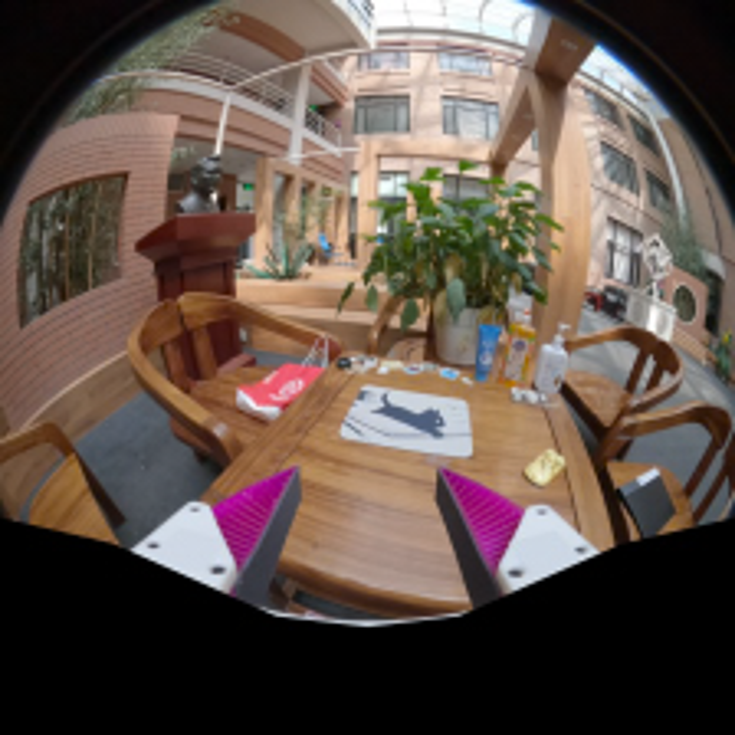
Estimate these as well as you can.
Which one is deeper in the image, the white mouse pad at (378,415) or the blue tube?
the blue tube
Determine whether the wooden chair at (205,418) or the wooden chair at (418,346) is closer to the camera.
the wooden chair at (205,418)
